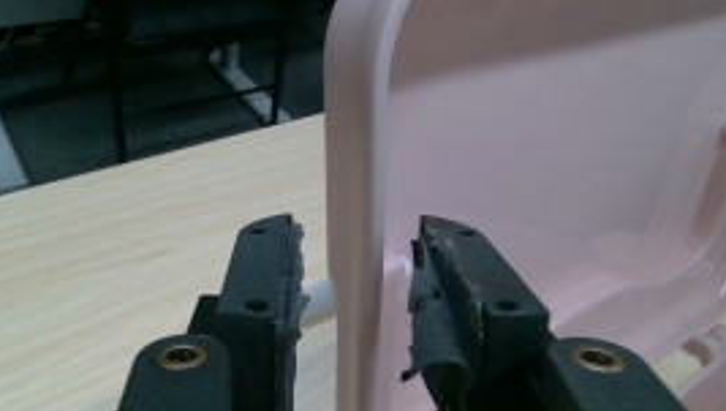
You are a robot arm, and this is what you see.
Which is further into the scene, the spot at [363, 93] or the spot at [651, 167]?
the spot at [651, 167]
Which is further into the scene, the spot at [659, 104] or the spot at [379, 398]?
the spot at [659, 104]
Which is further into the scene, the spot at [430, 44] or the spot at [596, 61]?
the spot at [596, 61]
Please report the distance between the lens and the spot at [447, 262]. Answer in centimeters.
approximately 9.4 cm
